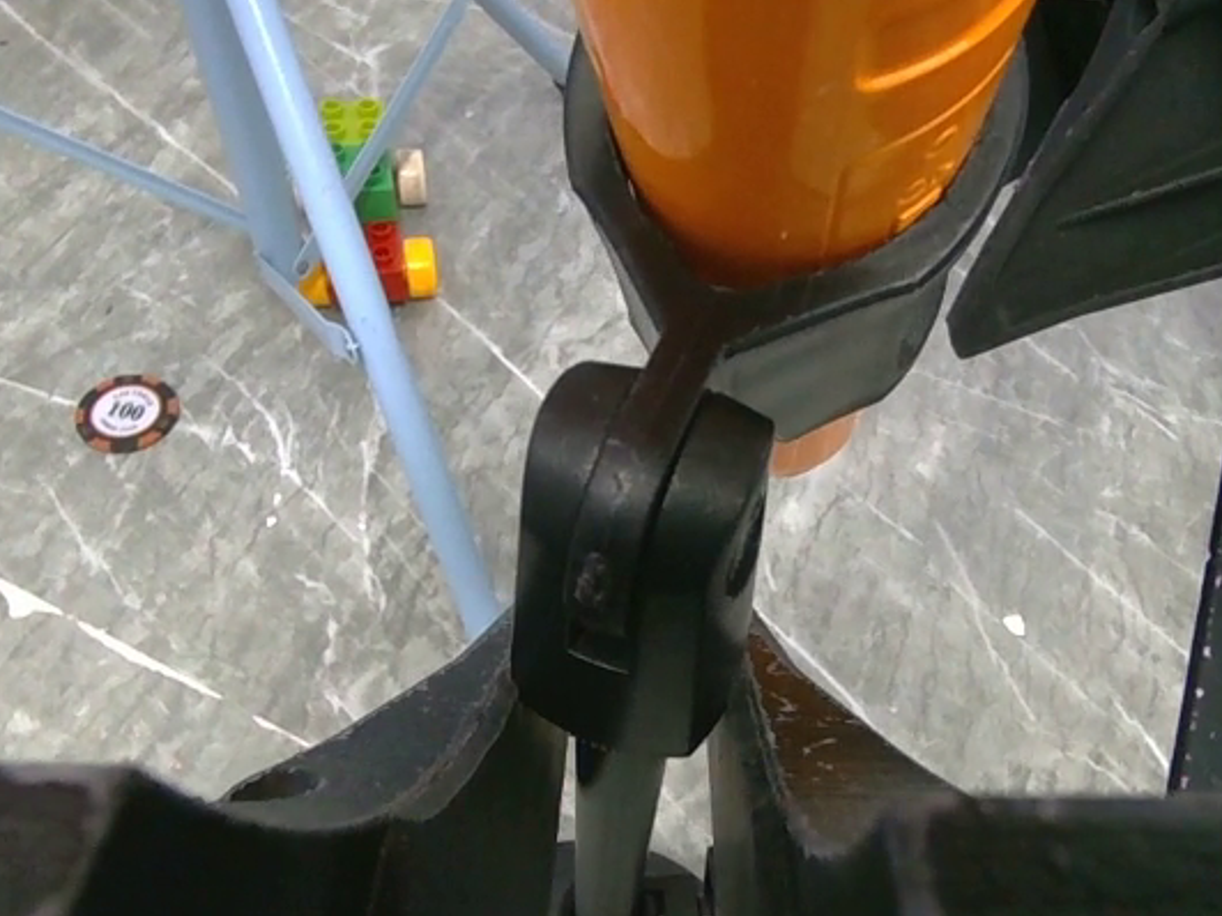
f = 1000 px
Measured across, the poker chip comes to 41 millimeters.
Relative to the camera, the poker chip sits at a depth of 412 millimeters.
